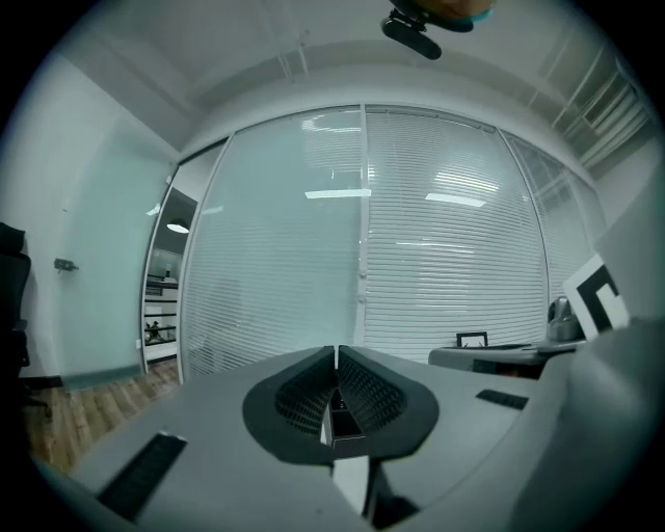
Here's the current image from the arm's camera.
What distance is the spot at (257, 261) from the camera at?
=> 28.7 inches
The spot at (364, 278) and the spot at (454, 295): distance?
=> 15.8 inches
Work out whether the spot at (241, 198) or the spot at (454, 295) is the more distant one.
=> The spot at (241, 198)
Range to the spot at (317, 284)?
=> 26.2 inches
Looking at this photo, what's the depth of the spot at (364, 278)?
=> 24.0 inches
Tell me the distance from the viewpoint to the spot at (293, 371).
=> 2.7 inches
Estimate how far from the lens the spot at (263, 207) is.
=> 30.6 inches
